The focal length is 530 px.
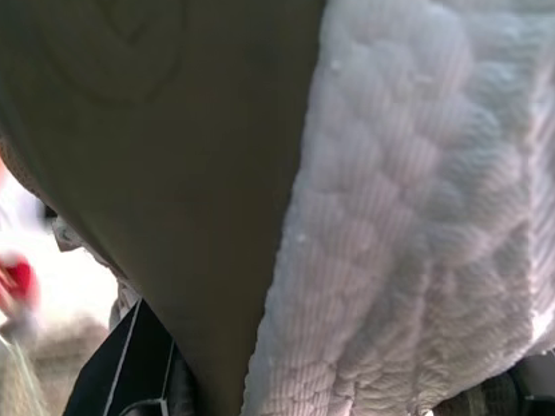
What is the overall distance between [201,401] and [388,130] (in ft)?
0.15

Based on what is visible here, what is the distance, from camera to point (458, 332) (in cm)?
6.1

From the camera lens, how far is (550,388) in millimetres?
64

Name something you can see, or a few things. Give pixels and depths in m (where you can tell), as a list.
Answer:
- grey shoe (225, 213)
- round stamp (108, 16): 0.064 m

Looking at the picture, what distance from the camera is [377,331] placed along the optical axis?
0.06m

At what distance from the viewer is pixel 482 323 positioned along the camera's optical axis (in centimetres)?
6.0

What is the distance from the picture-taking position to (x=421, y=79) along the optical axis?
0.195 feet

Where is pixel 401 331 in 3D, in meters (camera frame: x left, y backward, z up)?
(-0.015, -0.061, -0.014)

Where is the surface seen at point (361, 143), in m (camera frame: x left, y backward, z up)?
(-0.010, -0.063, 0.008)

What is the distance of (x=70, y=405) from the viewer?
0.208 ft

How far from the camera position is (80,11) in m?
0.06

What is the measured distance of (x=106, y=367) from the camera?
0.223 ft

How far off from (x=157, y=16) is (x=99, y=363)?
0.04 meters
